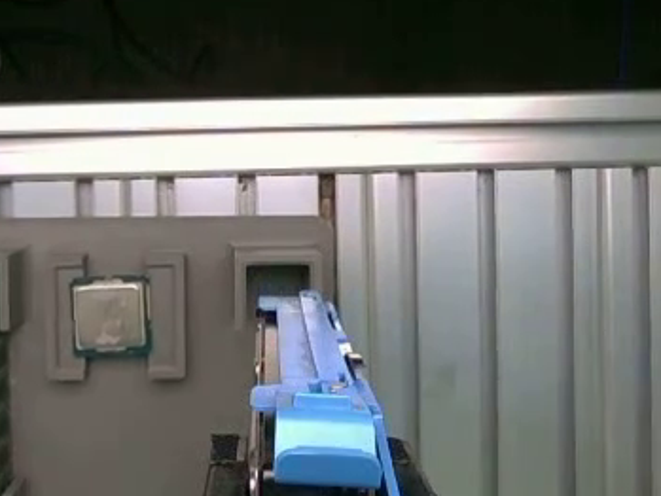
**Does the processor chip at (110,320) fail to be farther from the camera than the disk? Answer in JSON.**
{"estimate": "no"}

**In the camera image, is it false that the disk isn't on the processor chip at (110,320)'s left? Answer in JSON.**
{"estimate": "no"}

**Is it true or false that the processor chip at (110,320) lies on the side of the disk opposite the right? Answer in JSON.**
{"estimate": "true"}

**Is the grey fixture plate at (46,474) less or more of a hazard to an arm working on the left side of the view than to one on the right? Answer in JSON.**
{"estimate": "more"}

